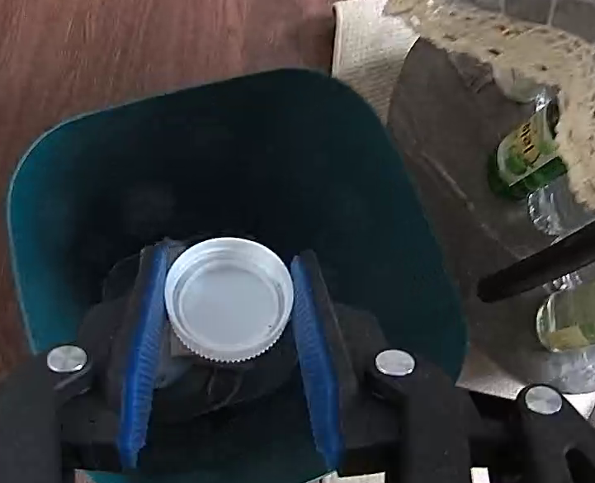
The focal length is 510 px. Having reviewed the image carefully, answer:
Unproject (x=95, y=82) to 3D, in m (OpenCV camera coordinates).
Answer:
(-0.244, -0.187, 0.556)

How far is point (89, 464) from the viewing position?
0.231 feet

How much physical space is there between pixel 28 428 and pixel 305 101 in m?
0.283

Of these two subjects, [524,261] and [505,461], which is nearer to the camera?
[505,461]

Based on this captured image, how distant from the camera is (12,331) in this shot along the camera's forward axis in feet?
1.532

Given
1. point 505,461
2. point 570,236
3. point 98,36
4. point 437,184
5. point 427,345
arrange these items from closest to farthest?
1. point 505,461
2. point 427,345
3. point 570,236
4. point 437,184
5. point 98,36

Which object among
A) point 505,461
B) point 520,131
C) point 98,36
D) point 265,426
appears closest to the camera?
point 505,461

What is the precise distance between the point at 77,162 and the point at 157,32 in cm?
37.9

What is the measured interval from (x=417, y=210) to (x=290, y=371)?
28.2cm

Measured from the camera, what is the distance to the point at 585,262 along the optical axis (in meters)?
0.321

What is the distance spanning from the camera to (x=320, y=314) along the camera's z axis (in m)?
0.102

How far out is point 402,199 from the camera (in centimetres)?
30.6

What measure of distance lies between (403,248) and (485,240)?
0.200 m

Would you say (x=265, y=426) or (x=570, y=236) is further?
(x=265, y=426)

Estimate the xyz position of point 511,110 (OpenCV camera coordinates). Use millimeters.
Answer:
(244, -135, 523)

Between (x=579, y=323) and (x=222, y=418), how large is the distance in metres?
0.342

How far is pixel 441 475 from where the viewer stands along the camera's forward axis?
64 mm

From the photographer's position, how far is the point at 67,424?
0.071 meters

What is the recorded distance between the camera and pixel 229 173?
0.412 metres

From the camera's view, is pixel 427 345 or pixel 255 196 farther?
pixel 255 196

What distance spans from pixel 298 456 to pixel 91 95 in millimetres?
474

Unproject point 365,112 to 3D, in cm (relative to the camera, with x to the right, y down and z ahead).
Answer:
(4.3, -7.7, 30.0)

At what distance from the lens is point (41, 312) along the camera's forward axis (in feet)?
0.823
